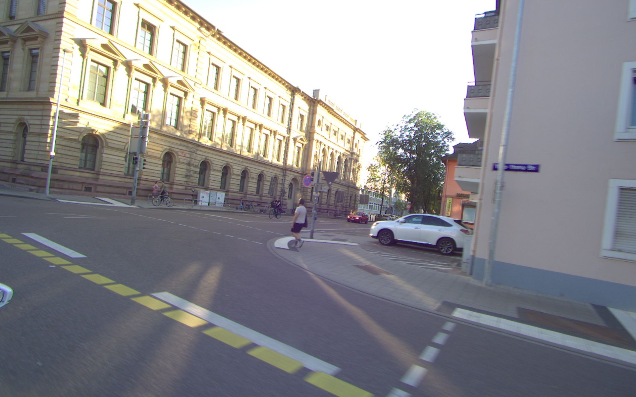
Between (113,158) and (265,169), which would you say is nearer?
(113,158)

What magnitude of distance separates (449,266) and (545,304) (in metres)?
3.95

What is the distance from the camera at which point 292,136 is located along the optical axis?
45.1 meters

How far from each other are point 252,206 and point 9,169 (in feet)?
61.7

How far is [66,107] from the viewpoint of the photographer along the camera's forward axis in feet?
67.8

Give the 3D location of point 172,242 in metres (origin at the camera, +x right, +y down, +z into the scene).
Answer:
(-4.38, 1.01, 9.78)

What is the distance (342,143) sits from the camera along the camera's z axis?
193 ft

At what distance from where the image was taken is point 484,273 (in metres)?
8.71

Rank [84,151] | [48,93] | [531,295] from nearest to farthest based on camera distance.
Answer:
[531,295]
[48,93]
[84,151]

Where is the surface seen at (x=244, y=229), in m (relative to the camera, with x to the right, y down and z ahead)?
(-3.77, 1.09, 16.56)

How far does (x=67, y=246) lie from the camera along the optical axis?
7.11 metres

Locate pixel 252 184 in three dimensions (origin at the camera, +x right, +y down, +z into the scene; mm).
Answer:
(-7968, -2697, 39217)

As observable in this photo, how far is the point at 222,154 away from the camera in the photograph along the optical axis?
34259 millimetres

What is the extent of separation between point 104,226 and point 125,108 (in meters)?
17.5

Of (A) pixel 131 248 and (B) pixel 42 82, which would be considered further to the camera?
(B) pixel 42 82

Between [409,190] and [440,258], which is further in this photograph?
[409,190]

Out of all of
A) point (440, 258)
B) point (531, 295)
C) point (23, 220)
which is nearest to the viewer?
point (531, 295)

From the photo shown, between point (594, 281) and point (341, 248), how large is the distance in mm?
7577

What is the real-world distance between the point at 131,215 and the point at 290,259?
10.2 m

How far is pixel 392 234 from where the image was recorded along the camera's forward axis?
15601 mm

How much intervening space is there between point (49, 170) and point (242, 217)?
12283 mm

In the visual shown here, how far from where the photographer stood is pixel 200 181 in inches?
1302

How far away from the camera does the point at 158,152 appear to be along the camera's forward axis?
89.9ft
